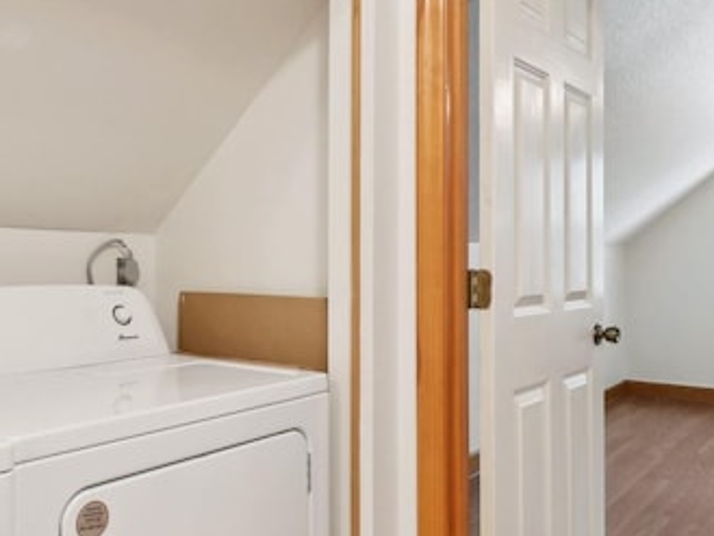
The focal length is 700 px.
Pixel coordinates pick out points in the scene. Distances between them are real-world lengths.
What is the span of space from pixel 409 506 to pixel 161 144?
3.52 feet

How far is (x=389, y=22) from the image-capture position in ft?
5.02

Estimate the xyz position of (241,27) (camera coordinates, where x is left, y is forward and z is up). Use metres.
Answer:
(0.28, 1.64, 0.58)

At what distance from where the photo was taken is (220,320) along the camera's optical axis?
181 cm

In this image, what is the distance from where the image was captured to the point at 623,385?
5897 millimetres

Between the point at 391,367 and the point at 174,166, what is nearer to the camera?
the point at 391,367

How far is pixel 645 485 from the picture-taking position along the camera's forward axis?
3.61m

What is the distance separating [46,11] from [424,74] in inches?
31.0

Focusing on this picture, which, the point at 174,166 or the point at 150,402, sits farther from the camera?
the point at 174,166

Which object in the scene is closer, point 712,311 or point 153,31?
point 153,31

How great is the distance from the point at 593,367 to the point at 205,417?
1.33 meters

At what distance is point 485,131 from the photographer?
1561 millimetres

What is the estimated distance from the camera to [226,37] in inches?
64.5

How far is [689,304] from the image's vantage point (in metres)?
5.79

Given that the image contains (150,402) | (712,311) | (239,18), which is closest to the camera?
(150,402)

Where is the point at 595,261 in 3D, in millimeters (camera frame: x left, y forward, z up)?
(-672, 2102, 20)

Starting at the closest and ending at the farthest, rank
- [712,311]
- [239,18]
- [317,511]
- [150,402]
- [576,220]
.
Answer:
[150,402], [317,511], [239,18], [576,220], [712,311]

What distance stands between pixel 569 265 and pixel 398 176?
24.5 inches

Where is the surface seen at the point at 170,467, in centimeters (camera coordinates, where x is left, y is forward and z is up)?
(29, 106, -31)

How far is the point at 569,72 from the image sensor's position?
1.93 m

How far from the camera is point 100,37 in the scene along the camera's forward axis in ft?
4.70

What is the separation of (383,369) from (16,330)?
78cm

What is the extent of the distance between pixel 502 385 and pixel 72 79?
116 centimetres
